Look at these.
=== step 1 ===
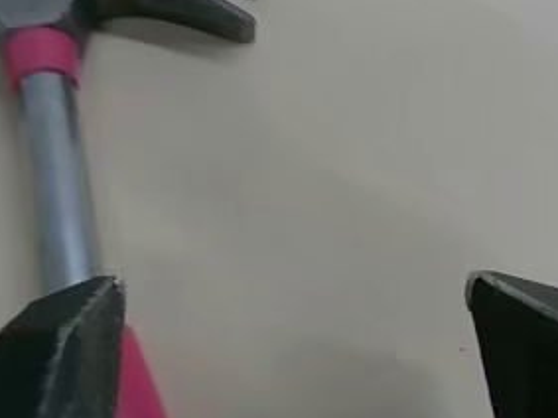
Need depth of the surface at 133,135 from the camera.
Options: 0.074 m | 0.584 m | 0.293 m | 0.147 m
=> 0.147 m
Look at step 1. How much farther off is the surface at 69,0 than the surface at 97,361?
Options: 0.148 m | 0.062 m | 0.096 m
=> 0.062 m
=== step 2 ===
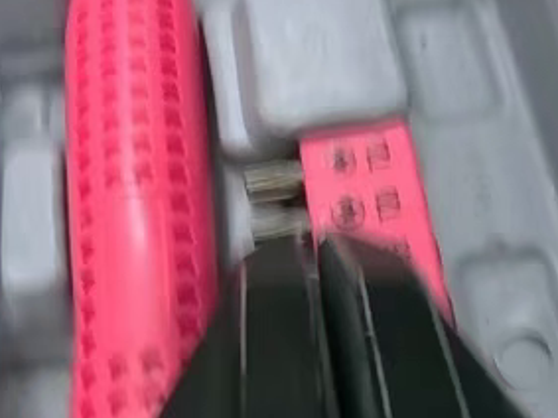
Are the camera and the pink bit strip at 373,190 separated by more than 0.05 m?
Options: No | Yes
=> Yes
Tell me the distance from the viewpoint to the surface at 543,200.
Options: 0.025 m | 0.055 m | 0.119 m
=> 0.119 m
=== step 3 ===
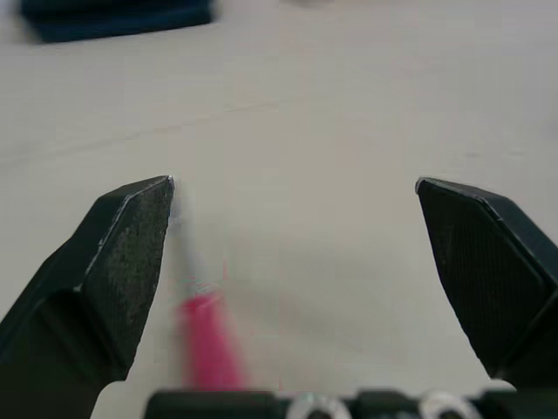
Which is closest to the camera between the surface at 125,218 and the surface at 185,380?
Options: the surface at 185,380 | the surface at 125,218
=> the surface at 125,218
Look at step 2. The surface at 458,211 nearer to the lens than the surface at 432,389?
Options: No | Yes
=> No
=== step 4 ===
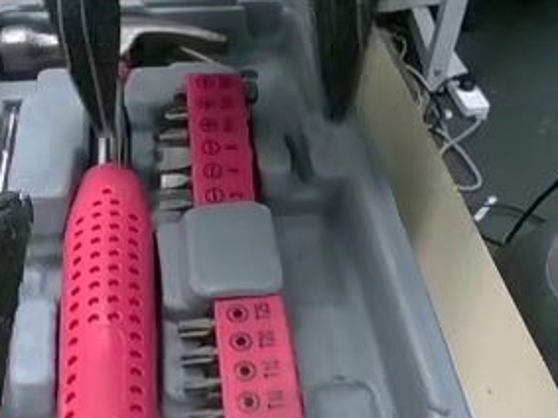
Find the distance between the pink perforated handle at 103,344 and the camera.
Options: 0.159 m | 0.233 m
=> 0.159 m
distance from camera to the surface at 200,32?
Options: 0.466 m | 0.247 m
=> 0.247 m
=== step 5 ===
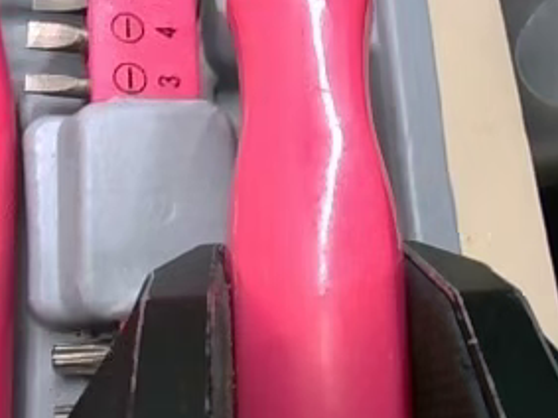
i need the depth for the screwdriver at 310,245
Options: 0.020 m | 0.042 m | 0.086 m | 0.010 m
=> 0.086 m
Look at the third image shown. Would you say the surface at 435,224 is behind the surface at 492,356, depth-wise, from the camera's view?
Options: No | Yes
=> Yes
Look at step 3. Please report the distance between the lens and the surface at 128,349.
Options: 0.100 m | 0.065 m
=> 0.065 m
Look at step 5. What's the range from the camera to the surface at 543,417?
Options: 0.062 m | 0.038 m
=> 0.062 m
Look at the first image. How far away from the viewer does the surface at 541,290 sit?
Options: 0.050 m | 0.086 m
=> 0.086 m
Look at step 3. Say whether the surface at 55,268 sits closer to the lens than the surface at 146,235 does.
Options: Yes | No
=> Yes
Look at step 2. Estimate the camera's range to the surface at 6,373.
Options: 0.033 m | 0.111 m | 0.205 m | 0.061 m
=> 0.111 m
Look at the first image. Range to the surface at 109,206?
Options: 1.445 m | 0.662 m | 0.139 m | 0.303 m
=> 0.139 m
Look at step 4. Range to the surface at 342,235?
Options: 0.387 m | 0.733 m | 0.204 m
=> 0.204 m
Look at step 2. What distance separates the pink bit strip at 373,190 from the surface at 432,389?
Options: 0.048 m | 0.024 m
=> 0.048 m
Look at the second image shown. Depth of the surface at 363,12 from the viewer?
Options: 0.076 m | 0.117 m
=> 0.117 m
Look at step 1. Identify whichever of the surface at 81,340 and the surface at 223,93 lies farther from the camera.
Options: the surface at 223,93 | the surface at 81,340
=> the surface at 223,93
